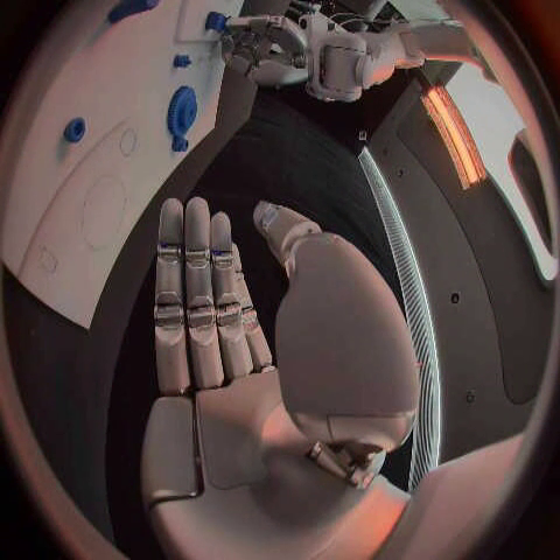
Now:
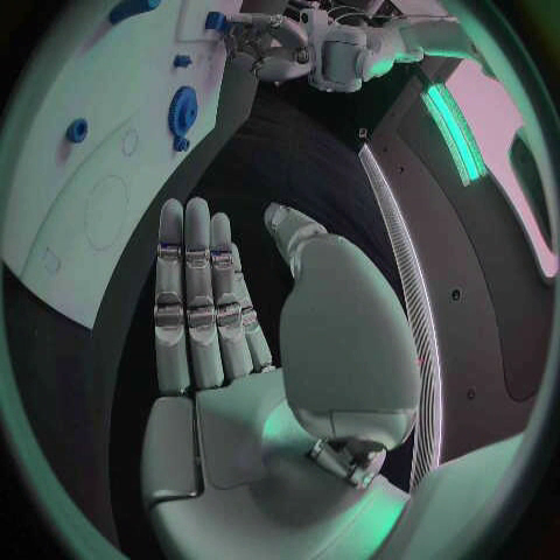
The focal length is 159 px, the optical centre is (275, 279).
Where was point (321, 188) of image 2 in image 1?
[320, 190]
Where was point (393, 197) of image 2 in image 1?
[392, 200]
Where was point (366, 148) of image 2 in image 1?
[366, 151]
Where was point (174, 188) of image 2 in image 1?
[173, 188]
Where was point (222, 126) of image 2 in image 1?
[221, 127]
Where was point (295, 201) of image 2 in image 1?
[295, 202]
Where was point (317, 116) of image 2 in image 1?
[317, 117]
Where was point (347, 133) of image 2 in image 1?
[346, 136]
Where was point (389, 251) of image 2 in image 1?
[387, 253]
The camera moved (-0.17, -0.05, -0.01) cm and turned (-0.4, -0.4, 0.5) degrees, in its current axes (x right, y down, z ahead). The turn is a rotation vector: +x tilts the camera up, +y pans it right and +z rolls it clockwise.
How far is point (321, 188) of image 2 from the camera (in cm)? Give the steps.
Match in image 1: (320, 190)
Lens distortion: too large to triangulate
Estimated depth ≈ 121.7 cm
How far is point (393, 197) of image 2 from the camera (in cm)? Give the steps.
Match in image 1: (392, 200)
Lens distortion: too large to triangulate
Estimated depth ≈ 152.0 cm
